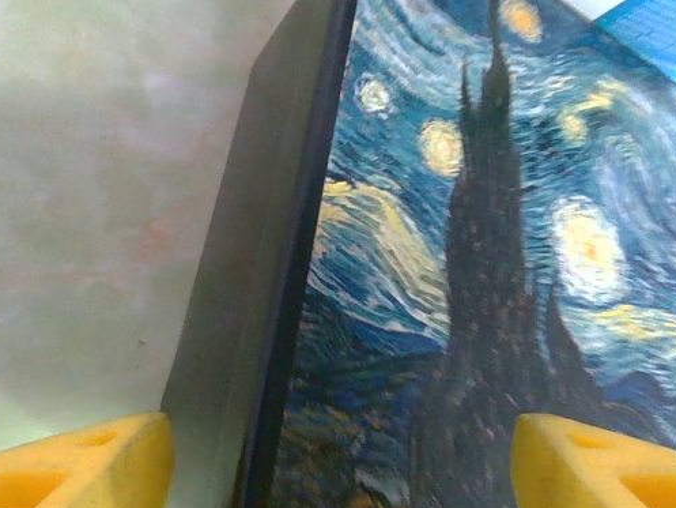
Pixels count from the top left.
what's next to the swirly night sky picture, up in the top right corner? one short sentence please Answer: a bright blue thing is next to the picture there.
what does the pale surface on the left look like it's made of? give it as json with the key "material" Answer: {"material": "marble or marble-look stone"}
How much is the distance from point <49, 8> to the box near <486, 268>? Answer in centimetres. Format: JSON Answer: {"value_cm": 16.7}
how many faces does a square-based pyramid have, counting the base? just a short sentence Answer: a square-based pyramid has five faces.
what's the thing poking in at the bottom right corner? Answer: a yellow gripper finger
